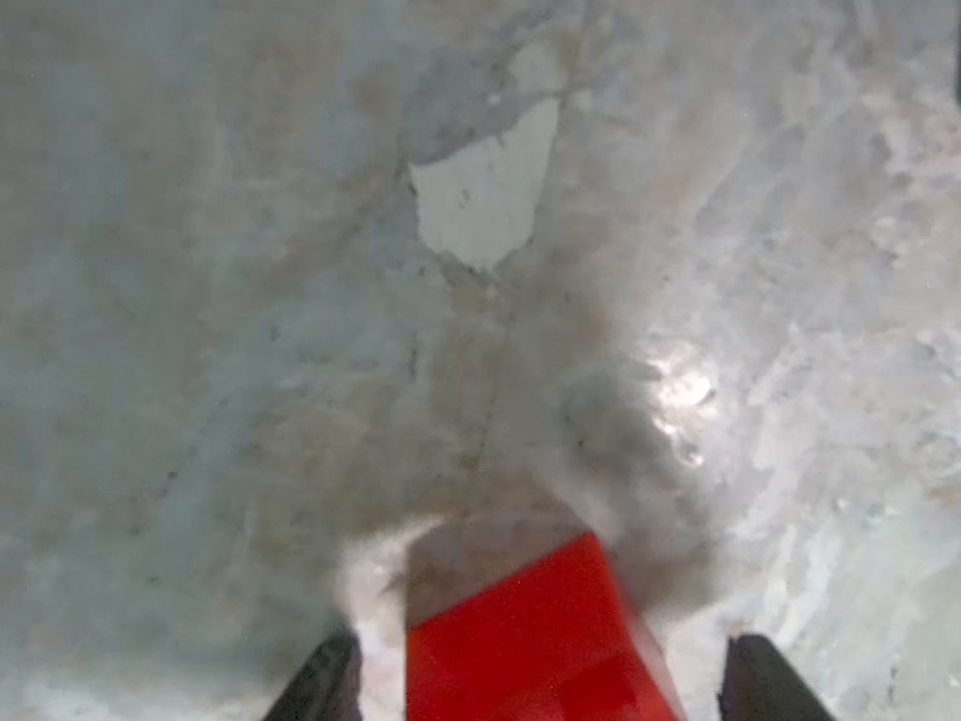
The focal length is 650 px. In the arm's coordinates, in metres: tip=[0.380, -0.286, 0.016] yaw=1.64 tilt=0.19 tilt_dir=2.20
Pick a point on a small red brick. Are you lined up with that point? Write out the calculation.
Small red brick: at (547, 711)
Spot straight below the gripper: (540, 658)
Offset right in the image ≈ -0.001 m
Offset up in the image ≈ 0.005 m (measured in the arm's xy plane; from this camera angle, the point appears below the landing spot)
Image right, in the arm's axes = (cos(yaw), sin(yaw)) = (cos(1.64), sin(1.64)) = (-0.069, 0.998)
Image up, in the arm's axes = (-sin(yaw), cos(yaw)) = (-0.998, -0.069)
Move = offset right × image right + offset up × image up = -0.001 × (-0.069, 0.998) + 0.005 × (-0.998, -0.069) = (-0.005, -0.001) m
Target = tip + move = (0.380, -0.286) + (-0.005, -0.001) = (0.375, -0.287) m
Distance to move = √((-0.005)² + (-0.001)²) = 0.005 m
Lined up (within 0.02 m)? 0.005 < 0.02, so yes
